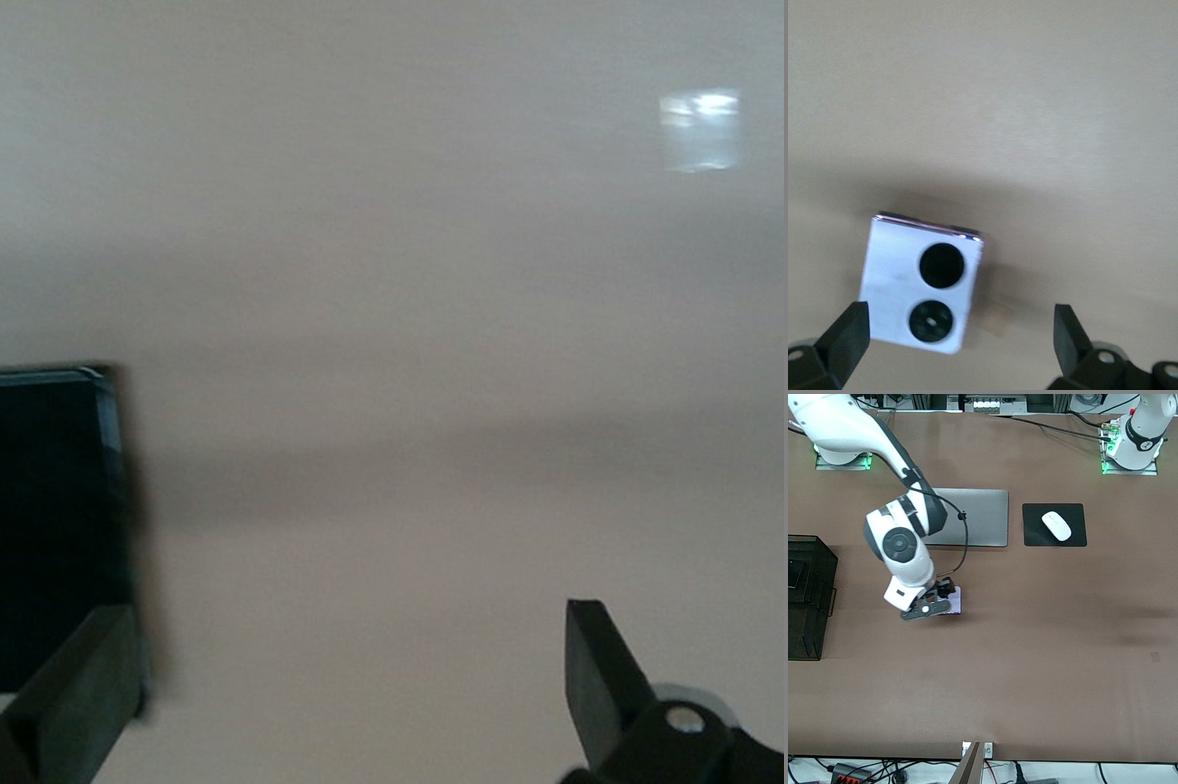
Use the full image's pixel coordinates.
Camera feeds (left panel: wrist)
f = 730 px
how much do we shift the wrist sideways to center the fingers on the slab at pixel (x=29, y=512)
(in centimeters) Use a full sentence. In the left-right direction, the slab at pixel (x=29, y=512) is displaced from the claw by 14 cm to the left.
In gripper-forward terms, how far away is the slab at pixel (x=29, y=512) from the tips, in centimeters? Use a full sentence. The approach-axis offset between the TCP and the slab at pixel (x=29, y=512) is 12 cm.
